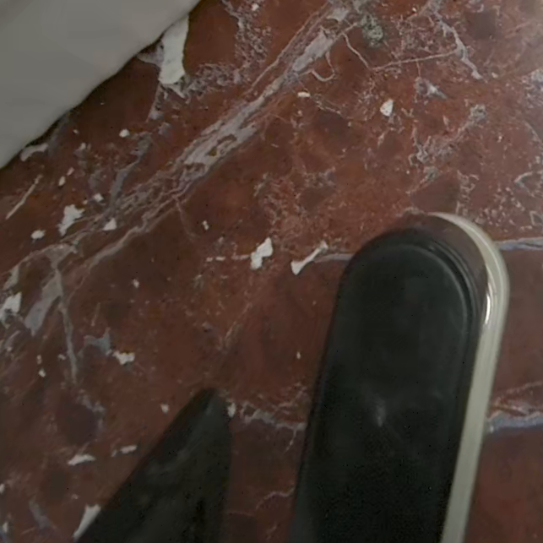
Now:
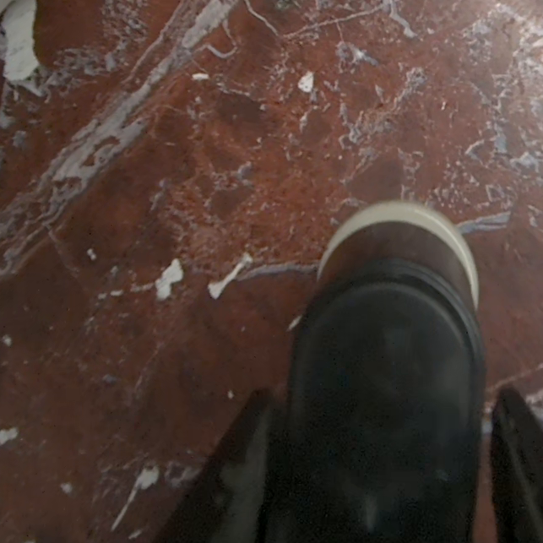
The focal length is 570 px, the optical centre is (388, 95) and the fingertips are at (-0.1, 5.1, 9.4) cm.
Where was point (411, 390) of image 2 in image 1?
[420, 326]
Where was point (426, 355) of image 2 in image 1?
[435, 302]
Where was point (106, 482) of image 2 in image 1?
[195, 409]
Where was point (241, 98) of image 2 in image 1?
[333, 115]
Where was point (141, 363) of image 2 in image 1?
[232, 317]
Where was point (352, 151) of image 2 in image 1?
[418, 168]
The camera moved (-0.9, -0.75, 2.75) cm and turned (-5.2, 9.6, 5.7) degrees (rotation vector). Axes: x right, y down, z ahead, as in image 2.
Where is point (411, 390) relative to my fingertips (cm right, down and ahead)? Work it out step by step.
In image 1: (420, 326)
Lens distortion: small
Corrected for the turn = (420, 326) rotated by (5.2, -9.6, -5.7) degrees = (344, 269)
Disparity in y = 269 - 390 = -121 px
Pixels from centre = 269 - 95 = 174 px
Depth = (focal length * move down - pixels from centre * move ahead) / disparity = (570 * (-0.75) - 174 * 2.75) / (-121) = (-427.5 - 478.5) / (-121) = -906 / (-121) = 7.5 cm
Right of the camera: about 0.3 cm
Down from the camera: about 3.6 cm
Offset = (right, down, depth) - fingertips = (0.3, 3.6, 7.5) - (-0.1, 5.1, 9.4) = (0.4, -1.5, -1.9) cm
Would the fingertips close on that exact spot? no
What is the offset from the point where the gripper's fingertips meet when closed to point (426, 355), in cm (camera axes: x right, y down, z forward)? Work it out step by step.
In image 1: (435, 302)
Lens distortion: small
Corrected for the turn = (435, 302) rotated by (5.2, -9.6, -5.7) degrees = (357, 244)
Disparity in y = 244 - 355 = -111 px
Pixels from centre = 244 - 95 = 149 px
Depth = (focal length * move down - pixels from centre * move ahead) / disparity = (570 * (-0.75) - 149 * 2.75) / (-111) = (-427.5 - 409.75) / (-111) = -837.25 / (-111) = 7.5 cm
Right of the camera: about 0.5 cm
Down from the camera: about 3.2 cm
Offset = (right, down, depth) - fingertips = (0.5, 3.2, 7.5) - (-0.1, 5.1, 9.4) = (0.6, -1.9, -1.9) cm
Would the fingertips close on that exact spot? no
